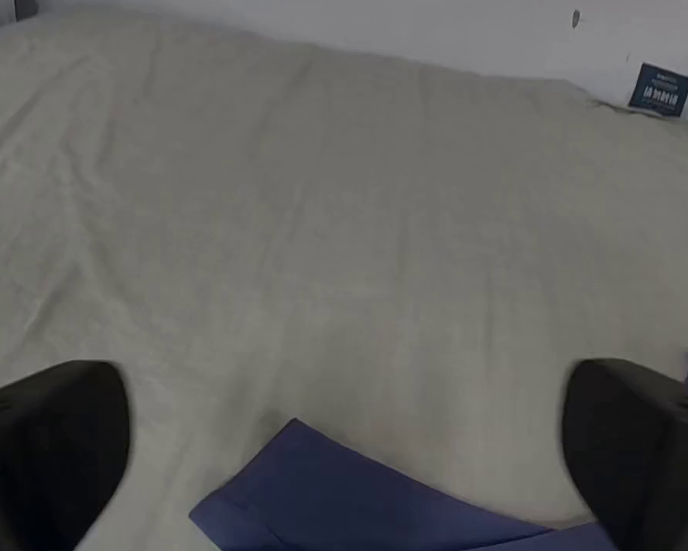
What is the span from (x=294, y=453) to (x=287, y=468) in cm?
1.1

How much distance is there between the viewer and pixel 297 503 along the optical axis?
0.243 m

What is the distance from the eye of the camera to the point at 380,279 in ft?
1.261

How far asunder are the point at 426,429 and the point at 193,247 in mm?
242

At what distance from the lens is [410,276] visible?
391 millimetres

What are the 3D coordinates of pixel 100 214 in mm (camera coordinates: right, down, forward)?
(-236, -47, 383)

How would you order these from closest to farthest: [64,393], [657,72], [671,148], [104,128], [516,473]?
1. [64,393]
2. [516,473]
3. [104,128]
4. [671,148]
5. [657,72]

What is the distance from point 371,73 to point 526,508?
0.751 m

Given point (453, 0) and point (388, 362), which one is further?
point (453, 0)

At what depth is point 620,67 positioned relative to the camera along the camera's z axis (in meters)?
0.880

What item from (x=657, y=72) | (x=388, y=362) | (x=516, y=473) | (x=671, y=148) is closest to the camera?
(x=516, y=473)

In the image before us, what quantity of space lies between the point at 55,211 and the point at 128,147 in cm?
13.5

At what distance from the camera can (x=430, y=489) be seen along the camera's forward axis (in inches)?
10.25

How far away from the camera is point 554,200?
1.679 feet

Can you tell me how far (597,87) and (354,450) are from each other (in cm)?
107.7

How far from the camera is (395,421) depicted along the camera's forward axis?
29.6 centimetres

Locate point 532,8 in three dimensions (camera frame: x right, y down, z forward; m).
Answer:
(0.455, -0.600, 0.828)

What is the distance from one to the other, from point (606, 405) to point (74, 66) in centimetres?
84.6

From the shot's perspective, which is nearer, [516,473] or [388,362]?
[516,473]

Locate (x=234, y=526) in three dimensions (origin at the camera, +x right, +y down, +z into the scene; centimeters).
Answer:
(-6.1, 14.9, 22.9)

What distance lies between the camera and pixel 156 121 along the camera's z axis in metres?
0.521

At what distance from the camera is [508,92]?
0.797m
